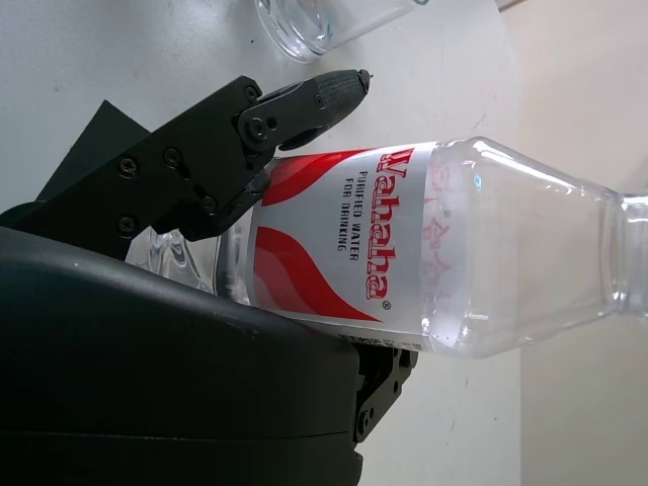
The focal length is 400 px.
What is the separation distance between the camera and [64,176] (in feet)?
0.48

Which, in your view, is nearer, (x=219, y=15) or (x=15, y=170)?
(x=15, y=170)

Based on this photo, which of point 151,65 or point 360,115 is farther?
point 360,115

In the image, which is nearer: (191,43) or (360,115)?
(191,43)

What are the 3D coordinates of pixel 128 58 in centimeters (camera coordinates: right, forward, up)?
(-8.9, 17.1, 8.1)

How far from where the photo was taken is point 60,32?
0.15 meters

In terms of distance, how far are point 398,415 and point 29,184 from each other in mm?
298

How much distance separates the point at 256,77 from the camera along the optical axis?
0.765ft

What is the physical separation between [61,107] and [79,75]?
1.7cm

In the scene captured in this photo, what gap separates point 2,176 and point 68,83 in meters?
0.04

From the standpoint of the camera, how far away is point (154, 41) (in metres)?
0.18

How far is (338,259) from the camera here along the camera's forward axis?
0.09 meters

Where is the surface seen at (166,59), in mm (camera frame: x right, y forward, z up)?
(-78, 187, 87)

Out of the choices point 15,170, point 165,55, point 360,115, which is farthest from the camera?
point 360,115

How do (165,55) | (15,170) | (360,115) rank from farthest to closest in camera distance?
(360,115), (165,55), (15,170)

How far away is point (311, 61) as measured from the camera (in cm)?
27.5

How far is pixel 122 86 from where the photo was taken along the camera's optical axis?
168 millimetres

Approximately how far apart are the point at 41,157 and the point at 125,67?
0.183 feet

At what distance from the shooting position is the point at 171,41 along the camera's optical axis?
0.19 meters

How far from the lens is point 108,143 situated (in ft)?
0.52

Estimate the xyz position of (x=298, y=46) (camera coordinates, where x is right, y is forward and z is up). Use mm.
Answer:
(-22, 257, 128)

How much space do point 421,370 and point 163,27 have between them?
0.32 metres
